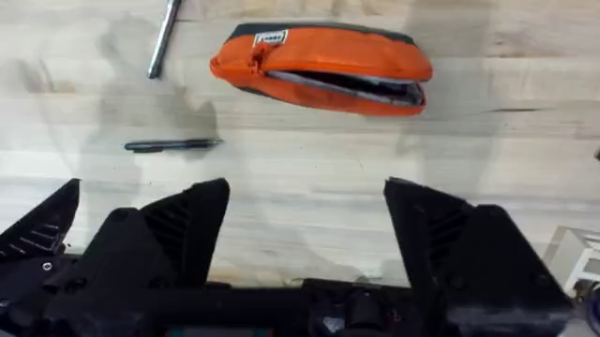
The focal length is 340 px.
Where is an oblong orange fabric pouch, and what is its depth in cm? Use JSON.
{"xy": [340, 66], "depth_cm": 30.5}
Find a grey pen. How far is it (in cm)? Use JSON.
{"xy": [155, 69], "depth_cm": 43.6}
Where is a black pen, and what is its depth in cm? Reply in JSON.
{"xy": [146, 146], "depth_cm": 48.8}
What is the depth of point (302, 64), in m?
0.310
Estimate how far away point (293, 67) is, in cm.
31.3
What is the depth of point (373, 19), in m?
0.377
